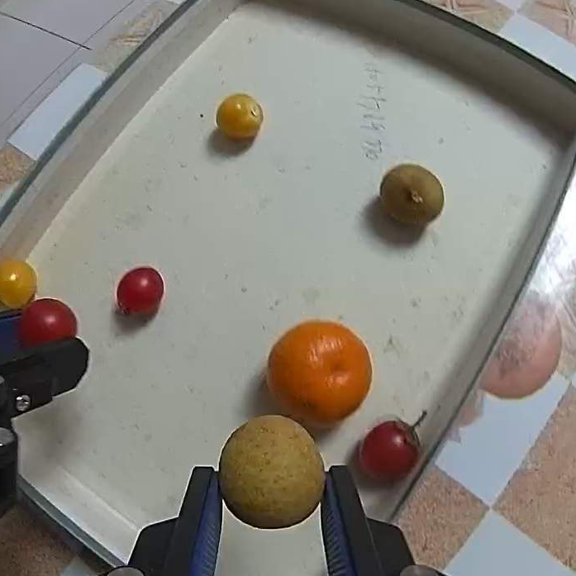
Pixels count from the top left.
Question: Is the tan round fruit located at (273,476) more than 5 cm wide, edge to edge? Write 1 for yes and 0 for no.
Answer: 0

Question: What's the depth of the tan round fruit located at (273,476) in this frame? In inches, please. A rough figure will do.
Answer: About 4 in.

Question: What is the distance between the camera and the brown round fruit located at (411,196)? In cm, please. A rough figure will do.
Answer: Around 20 cm.

